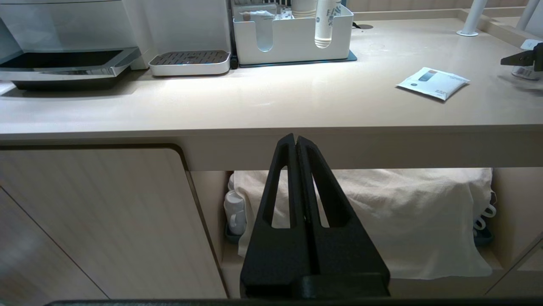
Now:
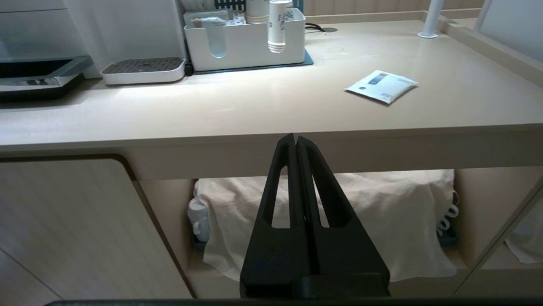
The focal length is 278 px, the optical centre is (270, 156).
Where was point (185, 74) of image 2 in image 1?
[230, 67]
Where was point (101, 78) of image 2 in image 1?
[147, 69]
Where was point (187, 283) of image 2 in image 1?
[221, 275]
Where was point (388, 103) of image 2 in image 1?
[444, 99]
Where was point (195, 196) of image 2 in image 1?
[231, 189]
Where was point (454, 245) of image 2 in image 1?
[489, 245]
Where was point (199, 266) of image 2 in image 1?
[232, 259]
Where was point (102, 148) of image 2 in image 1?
[161, 137]
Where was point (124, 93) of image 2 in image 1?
[172, 84]
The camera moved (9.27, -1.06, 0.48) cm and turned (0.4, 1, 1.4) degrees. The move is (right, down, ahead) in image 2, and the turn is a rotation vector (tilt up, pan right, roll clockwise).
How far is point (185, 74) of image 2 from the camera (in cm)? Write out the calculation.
In image 1: (230, 67)
Lens distortion: small
With the camera's turn undone = (230, 67) rotated by (-0.4, -1, -1.4) degrees = (223, 70)
Parallax in x = 223 − 185 = 38 px
Pixels from centre = 223 − 270 = -47 px
Depth = (focal length × move right − pixels from centre × move ahead) / parallax = (278 × 9.27 − (-47) × 0.48) / 38 = (2577.06 − (-22.56)) / 38 = 2599.62 / 38 = 68.4 cm
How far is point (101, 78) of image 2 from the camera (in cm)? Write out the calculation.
In image 1: (147, 69)
Lens distortion: small
With the camera's turn undone = (147, 69) rotated by (-0.4, -1, -1.4) degrees = (139, 74)
Parallax in x = 139 − 101 = 38 px
Pixels from centre = 139 − 270 = -131 px
Depth = (focal length × move right − pixels from centre × move ahead) / parallax = (278 × 9.27 − (-131) × 0.48) / 38 = (2577.06 − (-62.88)) / 38 = 2639.94 / 38 = 69.5 cm
